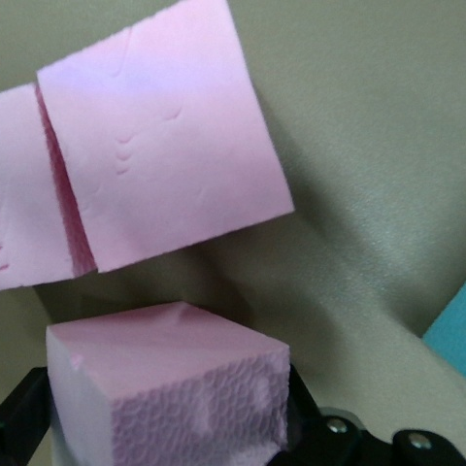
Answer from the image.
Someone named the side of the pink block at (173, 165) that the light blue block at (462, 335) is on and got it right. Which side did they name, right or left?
right
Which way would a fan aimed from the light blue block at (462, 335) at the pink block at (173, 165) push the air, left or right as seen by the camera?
left
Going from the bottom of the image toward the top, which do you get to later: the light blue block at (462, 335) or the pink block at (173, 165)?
the pink block
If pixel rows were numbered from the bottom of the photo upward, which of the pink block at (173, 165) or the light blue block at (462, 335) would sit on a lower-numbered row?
the light blue block
